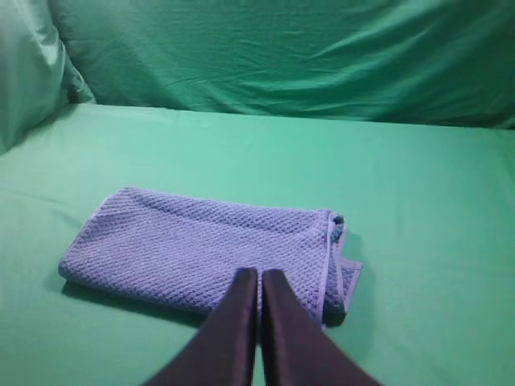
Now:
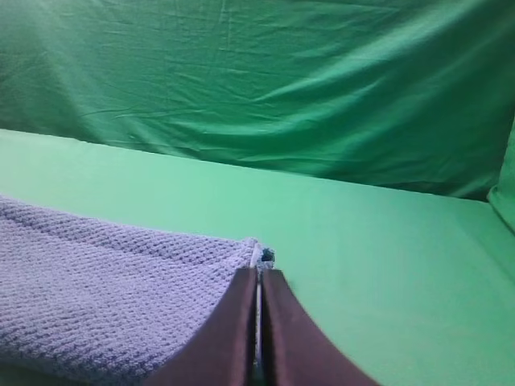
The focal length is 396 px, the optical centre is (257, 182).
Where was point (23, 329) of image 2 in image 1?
[194, 292]
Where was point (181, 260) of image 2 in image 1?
[277, 230]
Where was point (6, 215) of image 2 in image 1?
[150, 205]
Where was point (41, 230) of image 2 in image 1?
[176, 214]
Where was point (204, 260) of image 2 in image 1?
[293, 230]
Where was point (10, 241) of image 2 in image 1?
[160, 225]
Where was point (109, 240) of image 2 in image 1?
[224, 217]
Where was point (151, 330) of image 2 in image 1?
hidden
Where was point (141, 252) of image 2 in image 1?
[248, 226]
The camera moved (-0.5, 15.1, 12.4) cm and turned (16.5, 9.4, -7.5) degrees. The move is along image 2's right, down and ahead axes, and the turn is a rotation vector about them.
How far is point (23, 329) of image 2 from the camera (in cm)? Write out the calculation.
Match in image 1: (194, 292)
Lens distortion: small
With the camera's turn undone = (194, 292) rotated by (-16.5, -9.4, 7.5) degrees = (86, 422)
Parallax in y = 422 - 329 = 93 px
Pixels from centre = 422 - 182 = 240 px
Depth = (focal length * move down - pixels from centre * move ahead) / parallax = (396 * 15.1 - 240 * 12.4) / 93 = (5979.6 - 2976) / 93 = 3003.6 / 93 = 32.3 cm
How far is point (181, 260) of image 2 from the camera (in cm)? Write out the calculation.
Match in image 1: (277, 230)
Lens distortion: small
With the camera's turn undone = (277, 230) rotated by (-16.5, -9.4, 7.5) degrees = (195, 352)
Parallax in y = 352 - 260 = 92 px
Pixels from centre = 352 - 182 = 170 px
Depth = (focal length * move down - pixels from centre * move ahead) / parallax = (396 * 15.1 - 170 * 12.4) / 92 = (5979.6 - 2108) / 92 = 3871.6 / 92 = 42.1 cm
